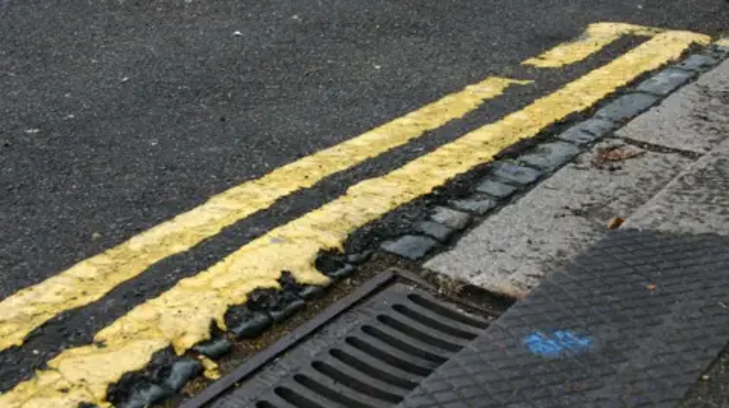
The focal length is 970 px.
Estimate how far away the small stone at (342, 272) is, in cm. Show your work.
Opposite edges: (330, 278), (353, 265)
Physical size: about 6.9 cm
Size in pixels = sqrt((353 - 330)^2 + (278 - 265)^2) = 26 px
Distance from the camera = focal length * physical size / size in pixels = 970 * 6.9 / 26 = 257.4 cm
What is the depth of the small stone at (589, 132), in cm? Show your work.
Opposite edges: (564, 140), (611, 122)
Physical size: about 18.3 cm
Size in pixels = sqrt((611 - 564)^2 + (140 - 122)^2) = 50 px
Distance from the camera = focal length * physical size / size in pixels = 970 * 18.3 / 50 = 355.0 cm
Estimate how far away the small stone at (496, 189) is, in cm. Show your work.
Opposite edges: (478, 184), (513, 192)
Physical size: about 11.2 cm
Size in pixels = sqrt((513 - 478)^2 + (192 - 184)^2) = 36 px
Distance from the camera = focal length * physical size / size in pixels = 970 * 11.2 / 36 = 301.8 cm
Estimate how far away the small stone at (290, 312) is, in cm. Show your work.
Opposite edges: (270, 318), (306, 302)
Physical size: about 9.6 cm
Size in pixels = sqrt((306 - 270)^2 + (318 - 302)^2) = 39 px
Distance from the camera = focal length * physical size / size in pixels = 970 * 9.6 / 39 = 238.8 cm
